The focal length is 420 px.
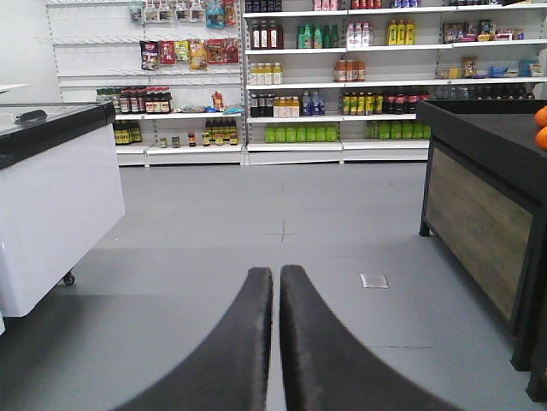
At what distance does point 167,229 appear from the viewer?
2.600 metres

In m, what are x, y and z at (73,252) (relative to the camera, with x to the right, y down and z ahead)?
(-0.690, 0.212, 1.497)

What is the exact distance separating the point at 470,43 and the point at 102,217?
10.993 feet

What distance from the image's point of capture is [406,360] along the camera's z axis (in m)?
1.469

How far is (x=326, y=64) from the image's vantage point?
13.137 ft

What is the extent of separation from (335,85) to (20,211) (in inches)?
120.63

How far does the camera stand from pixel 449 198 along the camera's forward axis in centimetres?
196.5

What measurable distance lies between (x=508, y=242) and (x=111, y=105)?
1.615m

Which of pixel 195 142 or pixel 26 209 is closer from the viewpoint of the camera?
pixel 26 209

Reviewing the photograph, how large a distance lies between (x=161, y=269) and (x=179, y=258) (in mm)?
130

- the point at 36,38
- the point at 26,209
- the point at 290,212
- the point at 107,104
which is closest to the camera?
the point at 26,209

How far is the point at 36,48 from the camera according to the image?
4025 millimetres

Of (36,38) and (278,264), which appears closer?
(278,264)

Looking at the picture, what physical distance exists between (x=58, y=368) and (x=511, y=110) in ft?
7.713

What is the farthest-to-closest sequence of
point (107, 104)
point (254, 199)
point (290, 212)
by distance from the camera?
point (254, 199) → point (290, 212) → point (107, 104)

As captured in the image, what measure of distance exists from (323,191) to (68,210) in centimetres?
205.2

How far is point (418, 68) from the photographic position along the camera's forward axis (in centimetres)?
398.8

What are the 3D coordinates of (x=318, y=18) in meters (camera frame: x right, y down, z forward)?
(0.435, -1.580, 3.870)

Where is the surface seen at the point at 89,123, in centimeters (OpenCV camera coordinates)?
(-68.3, -25.7, 160.7)

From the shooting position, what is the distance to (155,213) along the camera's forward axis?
2859 mm

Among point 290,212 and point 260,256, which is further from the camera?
point 290,212

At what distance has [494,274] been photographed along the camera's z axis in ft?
5.109

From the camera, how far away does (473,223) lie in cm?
173.0
